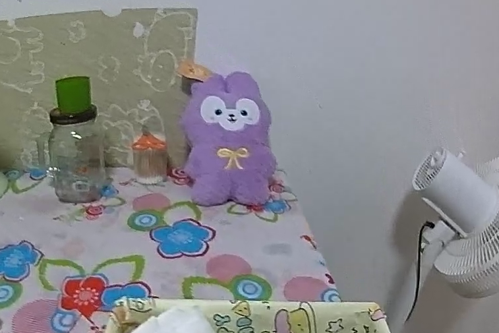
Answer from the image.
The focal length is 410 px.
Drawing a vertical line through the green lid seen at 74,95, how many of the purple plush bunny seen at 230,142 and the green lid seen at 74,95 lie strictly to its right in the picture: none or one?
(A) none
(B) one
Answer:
B
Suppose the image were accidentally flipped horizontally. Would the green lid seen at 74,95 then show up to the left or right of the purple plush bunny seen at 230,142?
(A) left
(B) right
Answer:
B
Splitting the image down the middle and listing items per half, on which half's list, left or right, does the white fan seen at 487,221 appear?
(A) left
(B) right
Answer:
B
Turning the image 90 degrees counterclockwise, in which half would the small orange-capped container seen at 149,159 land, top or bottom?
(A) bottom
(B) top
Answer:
A
